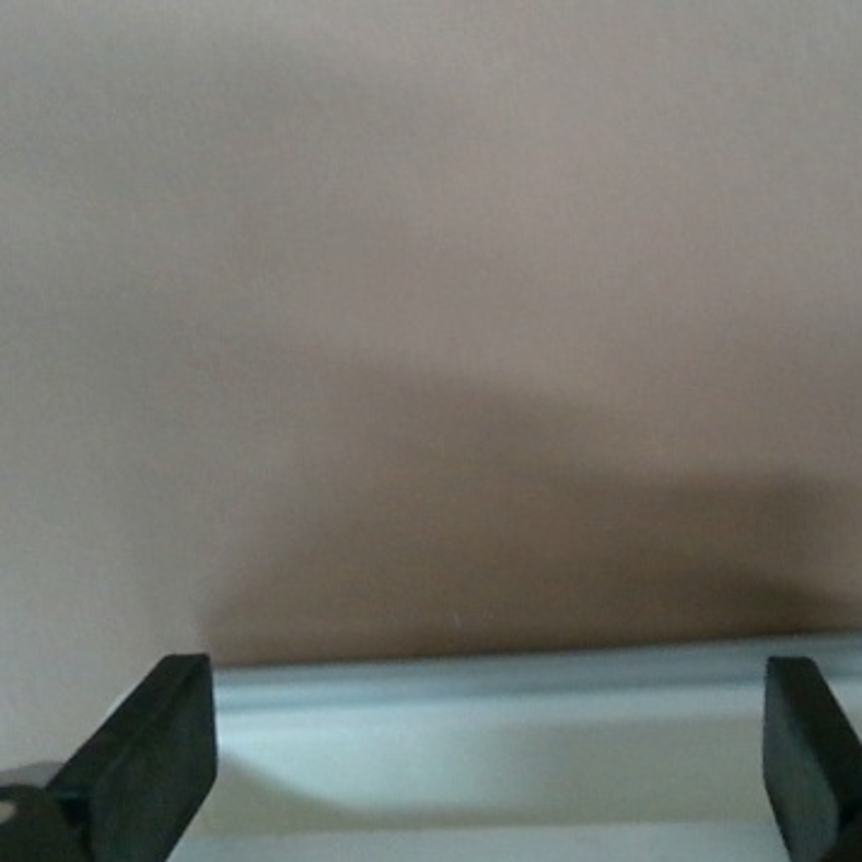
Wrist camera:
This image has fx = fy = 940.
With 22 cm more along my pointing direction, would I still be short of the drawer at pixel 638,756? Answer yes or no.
No
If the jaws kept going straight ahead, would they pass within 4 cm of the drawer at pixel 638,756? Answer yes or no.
No
